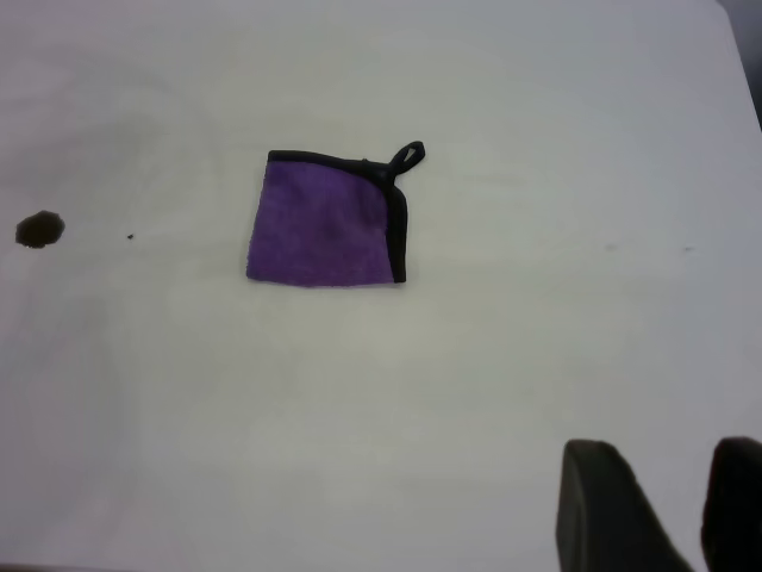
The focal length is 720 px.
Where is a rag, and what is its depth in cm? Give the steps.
Position in the image: (325, 221)
Endpoints: (256, 214), (407, 214)
Size in pixels = 407 - 256 = 151 px
True size ≈ 11.7 cm
Distance = focal length * true size / size in pixels = 720 * 11.7 / 151 = 55.8 cm
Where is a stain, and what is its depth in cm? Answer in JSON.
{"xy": [41, 229], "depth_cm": 56.1}
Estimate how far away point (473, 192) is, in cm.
58.8
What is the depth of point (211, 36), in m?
0.68
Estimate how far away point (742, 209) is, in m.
0.58
